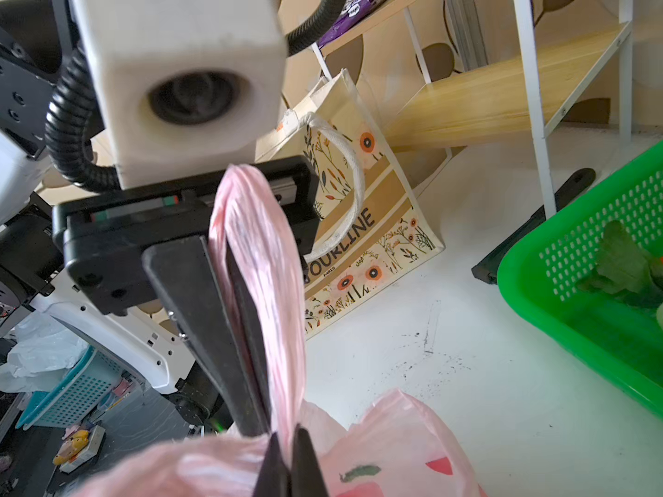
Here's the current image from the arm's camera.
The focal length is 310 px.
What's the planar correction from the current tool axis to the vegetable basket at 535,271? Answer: Move 265 millimetres to the right and 62 millimetres down.
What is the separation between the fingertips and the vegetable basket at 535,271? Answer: Looks like 357 millimetres.
